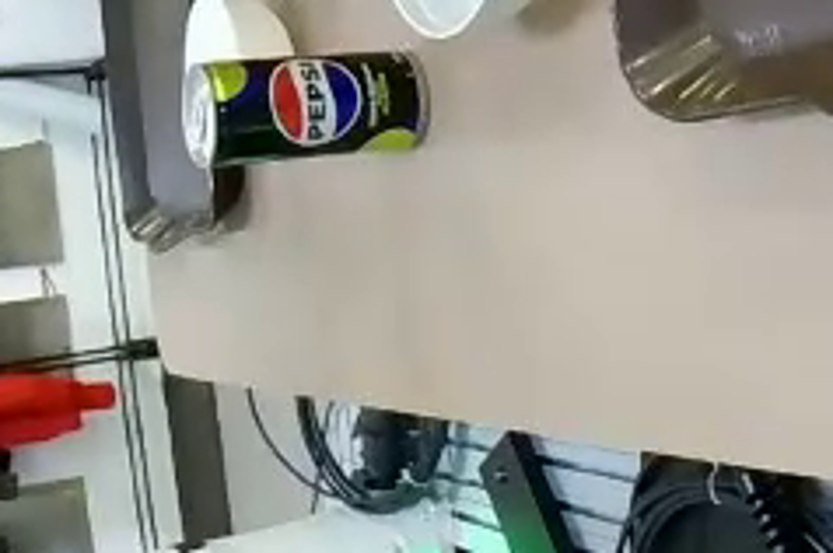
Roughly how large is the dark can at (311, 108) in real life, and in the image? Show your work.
Actual size ≈ 12.0 cm
Edges: (188, 118), (426, 99)
Size in the image = √((426 - 188)² + (118 - 99)²) = 239 px
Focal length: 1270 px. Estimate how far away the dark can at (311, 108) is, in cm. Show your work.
Depth = focal length × actual size / size in the image = 1270 × 12.0 / 239 = 63.8 cm
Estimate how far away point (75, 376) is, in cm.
429.7
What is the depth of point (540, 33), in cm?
53.4
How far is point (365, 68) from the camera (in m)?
0.623
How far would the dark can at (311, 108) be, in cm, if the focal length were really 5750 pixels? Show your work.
Depth = focal length × actual size / size in the image = 5750 × 12.0 / 239 = 288.7 cm
